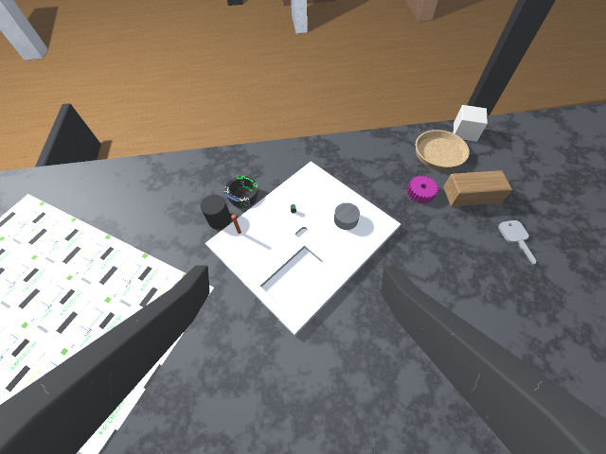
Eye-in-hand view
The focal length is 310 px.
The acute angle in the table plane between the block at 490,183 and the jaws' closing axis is 3 deg.
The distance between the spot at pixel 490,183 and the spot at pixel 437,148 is 3.7 in.
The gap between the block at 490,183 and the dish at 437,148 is 1.0 in.
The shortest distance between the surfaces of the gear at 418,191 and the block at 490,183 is 0.5 in.
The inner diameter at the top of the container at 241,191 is 1.2 in.
